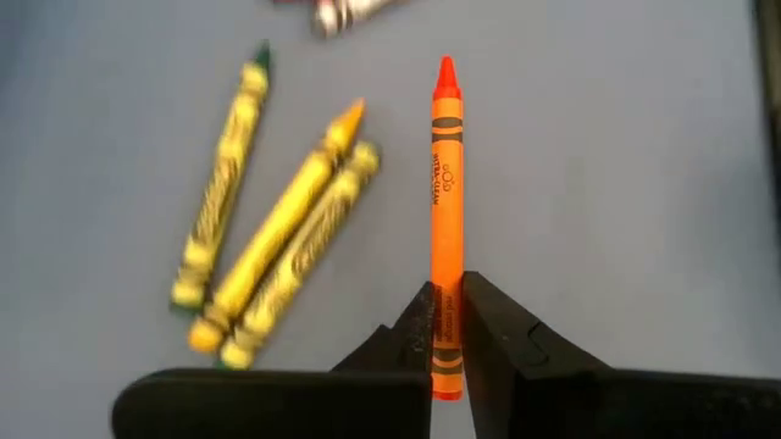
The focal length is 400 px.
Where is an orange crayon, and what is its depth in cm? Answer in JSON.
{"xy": [446, 207], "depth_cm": 10.2}
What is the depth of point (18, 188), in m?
0.122
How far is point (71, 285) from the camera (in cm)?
11.9
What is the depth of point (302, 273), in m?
0.121
